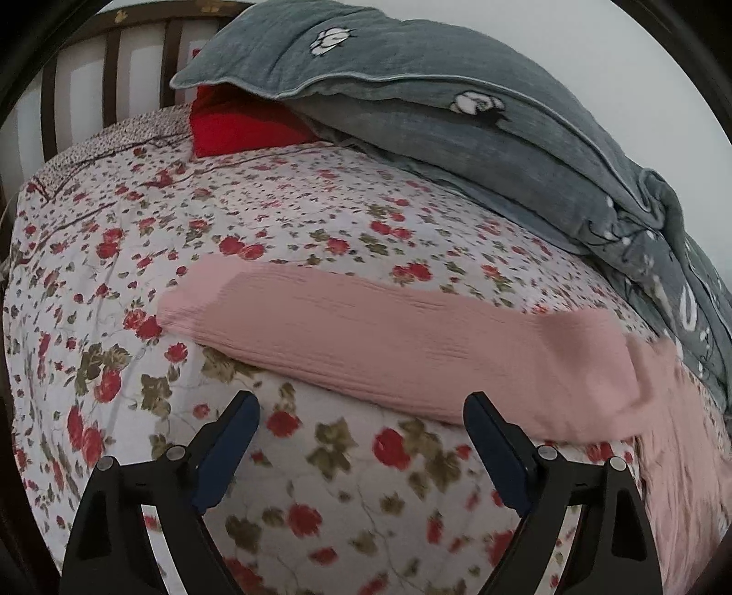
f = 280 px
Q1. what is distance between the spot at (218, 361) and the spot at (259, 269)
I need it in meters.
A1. roughly 0.076 meters

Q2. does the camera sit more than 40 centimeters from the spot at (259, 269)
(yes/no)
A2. no

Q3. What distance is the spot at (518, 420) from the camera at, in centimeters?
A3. roughly 13.8 centimeters

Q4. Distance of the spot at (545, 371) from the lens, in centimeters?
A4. roughly 17.0 centimeters

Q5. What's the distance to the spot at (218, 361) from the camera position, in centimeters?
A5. roughly 12.9 centimeters

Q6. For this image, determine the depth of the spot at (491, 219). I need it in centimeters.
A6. roughly 35.4 centimeters

